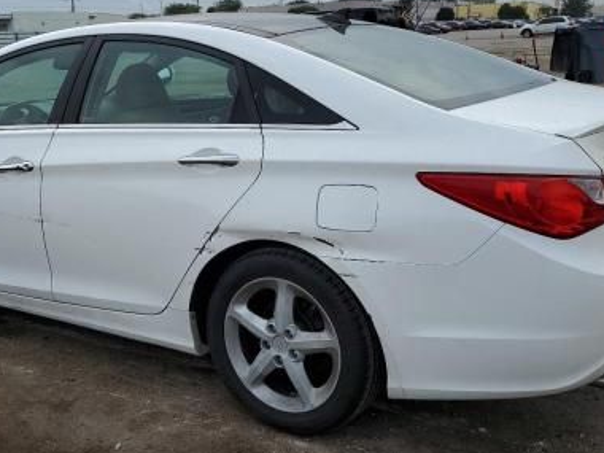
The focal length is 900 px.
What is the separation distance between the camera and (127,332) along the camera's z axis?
3.76 m

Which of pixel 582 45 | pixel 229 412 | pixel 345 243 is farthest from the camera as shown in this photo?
pixel 582 45

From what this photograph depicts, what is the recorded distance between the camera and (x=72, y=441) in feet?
11.1

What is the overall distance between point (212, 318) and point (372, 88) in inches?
41.9

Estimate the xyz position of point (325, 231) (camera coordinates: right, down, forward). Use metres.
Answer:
(0.08, 0.02, 3.07)

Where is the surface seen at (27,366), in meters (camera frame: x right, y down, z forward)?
(-1.27, 0.65, 4.08)

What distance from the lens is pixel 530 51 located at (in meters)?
33.6

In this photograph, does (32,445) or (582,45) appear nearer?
(32,445)

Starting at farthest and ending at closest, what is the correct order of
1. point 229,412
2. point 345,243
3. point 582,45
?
point 582,45 > point 229,412 > point 345,243

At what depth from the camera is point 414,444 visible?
133 inches

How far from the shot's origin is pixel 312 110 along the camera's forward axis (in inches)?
127

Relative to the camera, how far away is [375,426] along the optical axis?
3.50m

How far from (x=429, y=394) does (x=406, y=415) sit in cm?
54

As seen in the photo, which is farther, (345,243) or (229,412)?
(229,412)

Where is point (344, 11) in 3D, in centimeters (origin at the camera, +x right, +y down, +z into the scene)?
(23, -118, 492)

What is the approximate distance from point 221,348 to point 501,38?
58965mm

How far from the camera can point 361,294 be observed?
306 centimetres

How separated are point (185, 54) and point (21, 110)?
3.29 ft

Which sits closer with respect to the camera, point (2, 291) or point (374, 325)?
point (374, 325)

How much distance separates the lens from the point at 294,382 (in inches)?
131

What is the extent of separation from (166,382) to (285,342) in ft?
2.78

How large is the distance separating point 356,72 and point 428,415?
137 cm

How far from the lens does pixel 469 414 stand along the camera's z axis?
3613mm
